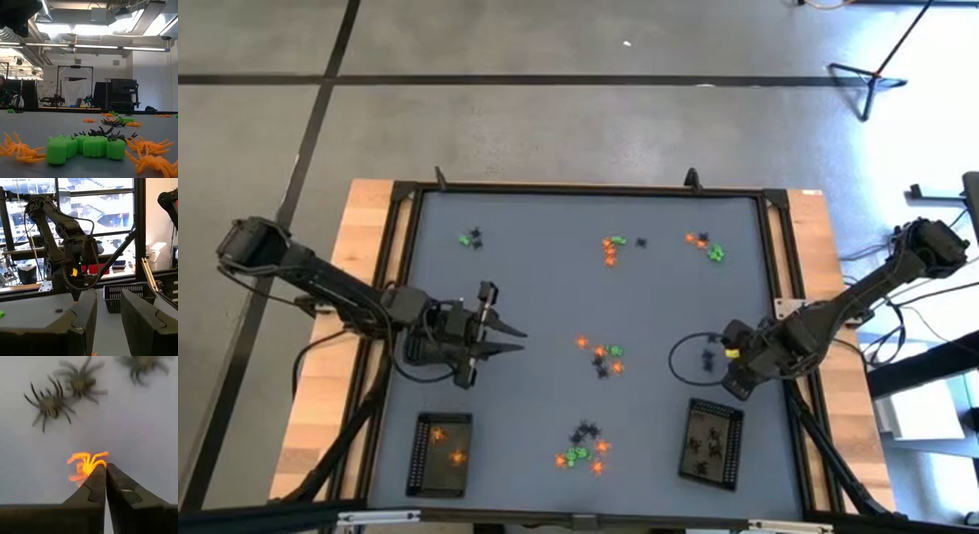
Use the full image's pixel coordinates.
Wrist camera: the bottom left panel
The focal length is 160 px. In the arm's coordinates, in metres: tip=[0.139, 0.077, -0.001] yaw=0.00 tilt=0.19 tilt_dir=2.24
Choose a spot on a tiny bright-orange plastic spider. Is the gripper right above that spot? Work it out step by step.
Tiny bright-orange plastic spider: at (85, 465)
Going straight down, the gripper lands at: (106, 469)
Error right in the picture ≈ -0.015 m
Error up in the picture ≈ 0.003 m
Picture right, in the arm's axes = (cos(yaw), sin(yaw)) = (cos(0.00), sin(0.00)) = (1.000, 0.000)
Picture up, in the arm's axes = (-sin(yaw), cos(yaw)) = (0.000, 1.000)
Move = error right × picture right + error up × picture up = -0.015 × (1.000, 0.000) + 0.003 × (0.000, 1.000) = (-0.015, 0.003) m
Target = tip + move = (0.139, 0.077) + (-0.015, 0.003) = (0.124, 0.080) m
Length of the move = √((-0.015)² + 0.003²) = 0.015 m
Lined up (within 0.02 m)? 0.015 < 0.02, so yes
